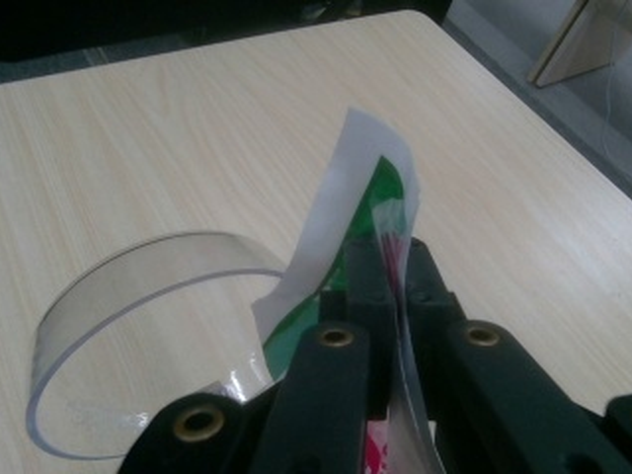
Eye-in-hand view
sensor-to-pixel (382, 336) distance = 3 inches
sensor-to-pixel (530, 293) distance = 13 inches
sensor-to-pixel (328, 425) distance = 2 inches
sensor-to-pixel (557, 42) distance = 53 inches
sensor-to-pixel (386, 370) distance = 3 inches
sensor-to-pixel (16, 289) distance = 11 inches
measured depth of pixel (218, 119) = 15 inches
